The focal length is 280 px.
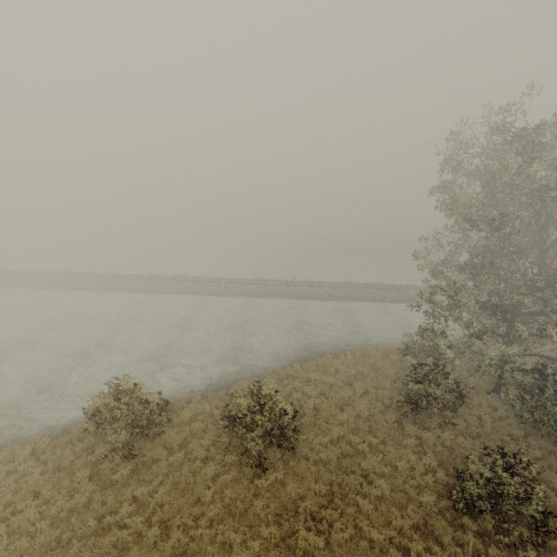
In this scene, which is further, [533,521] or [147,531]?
[533,521]

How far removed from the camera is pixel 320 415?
13.7 meters

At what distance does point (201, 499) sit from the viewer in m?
9.72

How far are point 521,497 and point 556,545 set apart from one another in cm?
218

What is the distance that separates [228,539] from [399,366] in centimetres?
1382

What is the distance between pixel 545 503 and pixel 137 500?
13.7 meters

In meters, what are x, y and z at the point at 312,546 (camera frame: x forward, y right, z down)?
(8.46, 1.02, 8.13)

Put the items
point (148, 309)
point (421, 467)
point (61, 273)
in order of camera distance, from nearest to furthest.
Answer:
point (421, 467) → point (148, 309) → point (61, 273)

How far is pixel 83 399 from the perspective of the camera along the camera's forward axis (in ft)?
48.4

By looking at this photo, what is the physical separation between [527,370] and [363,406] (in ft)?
23.9

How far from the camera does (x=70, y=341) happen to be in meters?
20.5

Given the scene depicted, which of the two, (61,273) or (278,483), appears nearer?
(278,483)

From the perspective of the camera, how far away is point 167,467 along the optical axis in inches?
424

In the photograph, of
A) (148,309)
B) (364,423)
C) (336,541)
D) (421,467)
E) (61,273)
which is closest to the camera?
(336,541)

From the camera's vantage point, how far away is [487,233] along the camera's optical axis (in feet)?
45.5

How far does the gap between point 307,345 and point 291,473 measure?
10859mm

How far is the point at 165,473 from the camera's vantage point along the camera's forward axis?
10688mm

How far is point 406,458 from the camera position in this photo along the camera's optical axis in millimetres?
11719

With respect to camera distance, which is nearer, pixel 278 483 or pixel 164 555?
pixel 164 555

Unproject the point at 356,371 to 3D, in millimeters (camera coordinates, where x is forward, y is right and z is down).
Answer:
(17797, 4978, 5923)

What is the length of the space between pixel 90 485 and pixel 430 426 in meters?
14.6

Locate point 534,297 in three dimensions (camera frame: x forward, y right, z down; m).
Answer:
(14.23, 13.10, 0.96)

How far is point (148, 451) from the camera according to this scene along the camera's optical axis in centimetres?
1138
